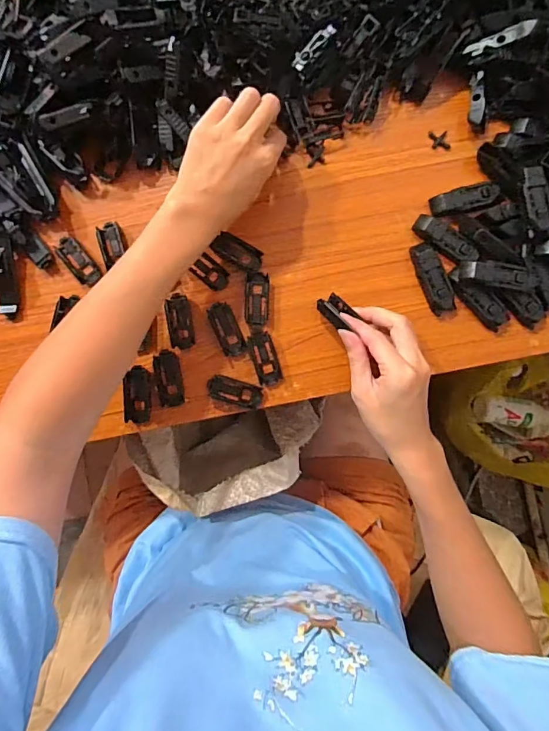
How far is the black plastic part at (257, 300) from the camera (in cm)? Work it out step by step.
Edges: (258, 271), (257, 329)
Physical span ≈ 5.2 cm
Span in the image = sqrt((258 - 257)^2 + (329 - 271)^2) = 58 px
Focal length ≈ 450 px
Distance = focal length * physical span / span in the image = 450 * 5.2 / 58 = 40.3 cm
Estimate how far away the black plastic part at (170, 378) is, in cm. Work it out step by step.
Edges: (163, 350), (173, 407)
Physical span ≈ 5.3 cm
Span in the image = sqrt((173 - 163)^2 + (407 - 350)^2) = 58 px
Distance = focal length * physical span / span in the image = 450 * 5.3 / 58 = 41.1 cm
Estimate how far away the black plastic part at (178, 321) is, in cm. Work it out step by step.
Edges: (175, 293), (184, 350)
Physical span ≈ 5.3 cm
Span in the image = sqrt((184 - 175)^2 + (350 - 293)^2) = 58 px
Distance = focal length * physical span / span in the image = 450 * 5.3 / 58 = 41.1 cm
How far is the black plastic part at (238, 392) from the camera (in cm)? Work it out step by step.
Edges: (206, 385), (262, 401)
Physical span ≈ 5.3 cm
Span in the image = sqrt((262 - 206)^2 + (401 - 385)^2) = 58 px
Distance = focal length * physical span / span in the image = 450 * 5.3 / 58 = 41.1 cm
